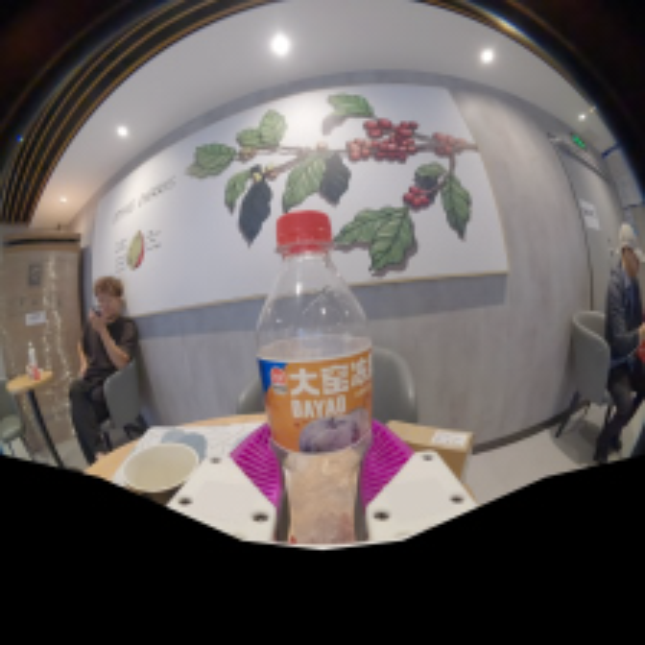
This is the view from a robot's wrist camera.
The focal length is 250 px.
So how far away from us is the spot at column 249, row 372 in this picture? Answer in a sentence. The image puts the spot at column 249, row 372 at a depth of 51.1 in.
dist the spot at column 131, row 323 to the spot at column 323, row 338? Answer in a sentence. Measured point to point, the spot at column 131, row 323 and the spot at column 323, row 338 are 72.0 in apart.
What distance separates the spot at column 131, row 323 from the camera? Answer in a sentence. In this image, the depth of the spot at column 131, row 323 is roughly 53.6 in.
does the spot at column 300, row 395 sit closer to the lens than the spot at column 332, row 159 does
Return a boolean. true
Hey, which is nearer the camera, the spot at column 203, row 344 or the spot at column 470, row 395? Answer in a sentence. When the spot at column 203, row 344 and the spot at column 470, row 395 are compared by distance to the camera, the closer is the spot at column 470, row 395.
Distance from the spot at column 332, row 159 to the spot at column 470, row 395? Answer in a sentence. distance from the spot at column 470, row 395 to the spot at column 332, row 159 is roughly 55.2 in
